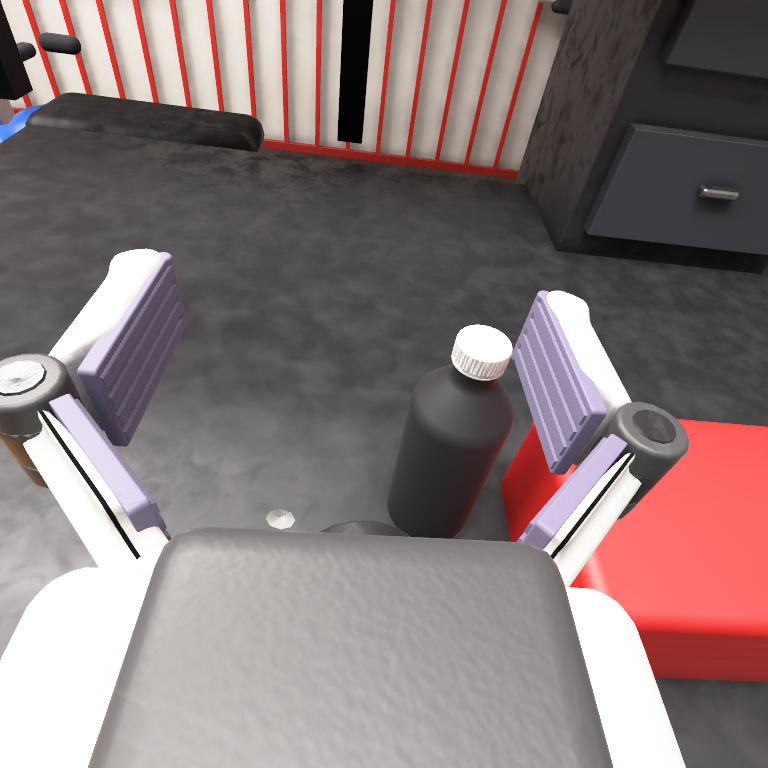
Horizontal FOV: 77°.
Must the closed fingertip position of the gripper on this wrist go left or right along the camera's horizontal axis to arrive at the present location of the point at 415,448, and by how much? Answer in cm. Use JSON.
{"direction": "right", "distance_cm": 3.2}

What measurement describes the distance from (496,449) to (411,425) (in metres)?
0.065

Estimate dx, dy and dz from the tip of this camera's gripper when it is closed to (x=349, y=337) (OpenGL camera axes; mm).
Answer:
(-39, 41, -506)

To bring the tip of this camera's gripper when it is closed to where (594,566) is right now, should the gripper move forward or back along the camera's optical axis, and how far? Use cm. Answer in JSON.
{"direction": "forward", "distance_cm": 18.2}

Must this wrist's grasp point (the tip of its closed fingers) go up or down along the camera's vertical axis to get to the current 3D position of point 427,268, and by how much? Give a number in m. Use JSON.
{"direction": "up", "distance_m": 0.167}

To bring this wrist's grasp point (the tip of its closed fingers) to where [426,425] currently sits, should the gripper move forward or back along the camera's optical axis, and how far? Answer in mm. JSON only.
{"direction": "forward", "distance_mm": 210}

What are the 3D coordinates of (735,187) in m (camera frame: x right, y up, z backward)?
(0.555, 0.310, -0.756)

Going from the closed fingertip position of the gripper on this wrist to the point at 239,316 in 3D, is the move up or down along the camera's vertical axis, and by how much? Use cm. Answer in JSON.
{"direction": "up", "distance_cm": 6.9}

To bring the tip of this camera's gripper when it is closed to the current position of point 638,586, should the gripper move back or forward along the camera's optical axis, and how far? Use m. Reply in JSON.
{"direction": "forward", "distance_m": 0.174}

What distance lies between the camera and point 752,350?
2.384 ft

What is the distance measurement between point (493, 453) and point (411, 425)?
64 mm

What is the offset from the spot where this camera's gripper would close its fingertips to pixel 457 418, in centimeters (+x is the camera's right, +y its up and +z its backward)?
(5.9, -4.6, -20.0)

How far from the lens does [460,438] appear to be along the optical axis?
1.102 feet

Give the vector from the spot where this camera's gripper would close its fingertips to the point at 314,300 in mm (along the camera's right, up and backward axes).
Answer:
(-92, 98, -552)

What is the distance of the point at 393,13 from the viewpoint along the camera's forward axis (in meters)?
2.113

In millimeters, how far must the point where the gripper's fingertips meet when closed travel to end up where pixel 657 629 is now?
300

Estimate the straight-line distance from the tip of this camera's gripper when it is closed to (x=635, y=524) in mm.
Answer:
303

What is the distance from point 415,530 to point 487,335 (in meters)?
0.203

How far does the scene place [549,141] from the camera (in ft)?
3.100

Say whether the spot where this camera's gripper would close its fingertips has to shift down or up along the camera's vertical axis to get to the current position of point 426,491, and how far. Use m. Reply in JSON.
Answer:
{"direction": "down", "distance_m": 0.109}
